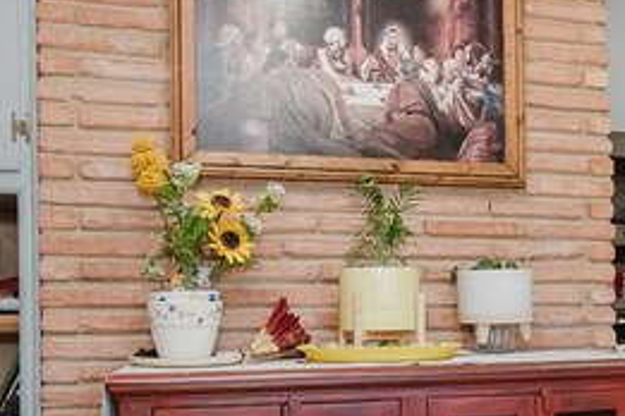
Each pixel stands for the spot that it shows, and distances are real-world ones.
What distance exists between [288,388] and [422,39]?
1.17 m

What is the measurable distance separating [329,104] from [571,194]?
822mm

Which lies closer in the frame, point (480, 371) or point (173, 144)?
point (480, 371)

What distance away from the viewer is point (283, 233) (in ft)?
7.32

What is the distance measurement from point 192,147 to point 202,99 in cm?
14

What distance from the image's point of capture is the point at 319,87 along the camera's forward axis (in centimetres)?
228

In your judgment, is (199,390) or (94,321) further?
(94,321)

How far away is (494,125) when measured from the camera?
2368 mm

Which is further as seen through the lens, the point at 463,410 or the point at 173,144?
the point at 173,144

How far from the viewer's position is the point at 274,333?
2.00 m

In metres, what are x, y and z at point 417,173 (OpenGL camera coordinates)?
(0.31, 0.10, -2.30)

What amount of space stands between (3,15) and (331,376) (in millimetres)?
1289

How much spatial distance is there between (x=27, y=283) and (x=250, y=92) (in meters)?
0.79

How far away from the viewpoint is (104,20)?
2209mm

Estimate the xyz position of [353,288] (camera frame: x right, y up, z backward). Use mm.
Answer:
(108, -211, -1994)

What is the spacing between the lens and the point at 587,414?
1845mm

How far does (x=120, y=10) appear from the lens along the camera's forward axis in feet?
7.28

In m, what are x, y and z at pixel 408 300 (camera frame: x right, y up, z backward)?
(0.25, -0.24, -1.98)

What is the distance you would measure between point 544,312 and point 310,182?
0.83m

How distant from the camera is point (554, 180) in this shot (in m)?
2.42

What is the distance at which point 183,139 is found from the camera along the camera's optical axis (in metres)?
2.16
